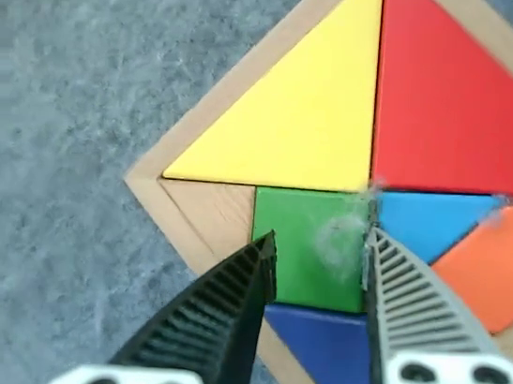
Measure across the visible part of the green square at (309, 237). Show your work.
Real size ~ 3.6 cm
Edge pixels: (305, 306), (313, 191)
Apparent size = sqrt((313 - 305)**2 + (306 - 191)**2) = 115 px
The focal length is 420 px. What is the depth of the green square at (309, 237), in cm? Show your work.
Distance from the camera = focal length * real size / apparent size = 420 * 3.6 / 115 = 13.1 cm
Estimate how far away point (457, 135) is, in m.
0.118
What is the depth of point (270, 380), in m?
0.139
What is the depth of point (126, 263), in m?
0.152
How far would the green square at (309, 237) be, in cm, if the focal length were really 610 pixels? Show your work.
Distance from the camera = focal length * real size / apparent size = 610 * 3.6 / 115 = 19.1 cm
